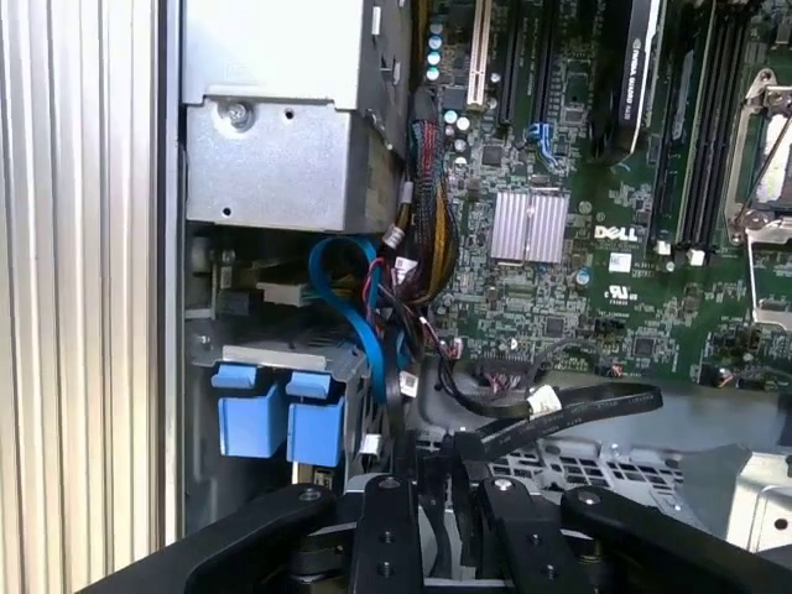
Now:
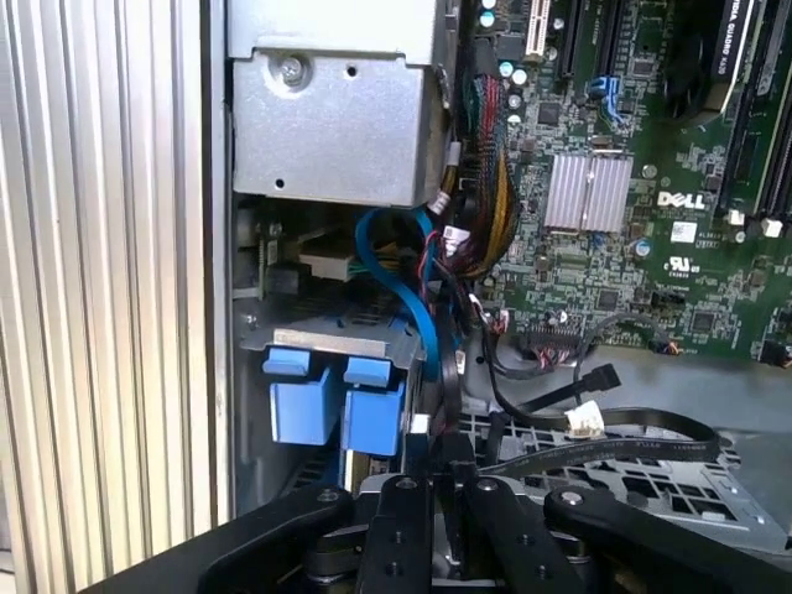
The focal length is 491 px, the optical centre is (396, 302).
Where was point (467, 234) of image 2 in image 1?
[414, 264]
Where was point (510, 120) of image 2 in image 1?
[457, 162]
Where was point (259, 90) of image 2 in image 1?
[209, 131]
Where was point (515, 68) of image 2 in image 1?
[459, 116]
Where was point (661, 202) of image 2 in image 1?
[598, 235]
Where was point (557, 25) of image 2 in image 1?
[494, 78]
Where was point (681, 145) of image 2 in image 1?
[612, 183]
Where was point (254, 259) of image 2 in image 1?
[208, 283]
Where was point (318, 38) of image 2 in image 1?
[260, 87]
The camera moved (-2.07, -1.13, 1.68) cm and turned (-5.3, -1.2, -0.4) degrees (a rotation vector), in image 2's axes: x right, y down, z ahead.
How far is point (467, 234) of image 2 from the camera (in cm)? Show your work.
Match in image 1: (414, 264)
Lens distortion: small
Without the rotation = (414, 264) rotated by (5.3, 1.2, 0.4) degrees = (425, 218)
Disparity in x = 425 − 467 = -42 px
Pixels from centre = 425 − 396 = 29 px
Depth = (focal length × move right − pixels from centre × move ahead) ÷ disparity = (491 × (-2.07) − 29 × 1.68) ÷ (-42) = (-1016.37 − 48.72) ÷ (-42) = -1065.09 ÷ (-42) = 25.4 cm
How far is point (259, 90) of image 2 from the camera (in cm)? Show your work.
Match in image 1: (209, 131)
Lens distortion: small
Without the rotation = (209, 131) rotated by (5.3, 1.2, 0.4) degrees = (215, 78)
Disparity in x = 215 − 259 = -44 px
Pixels from centre = 215 − 396 = -181 px
Depth = (focal length × move right − pixels from centre × move ahead) ÷ disparity = (491 × (-2.07) − (-181) × 1.68) ÷ (-44) = (-1016.37 − (-304.08)) ÷ (-44) = -712.29 ÷ (-44) = 16.2 cm
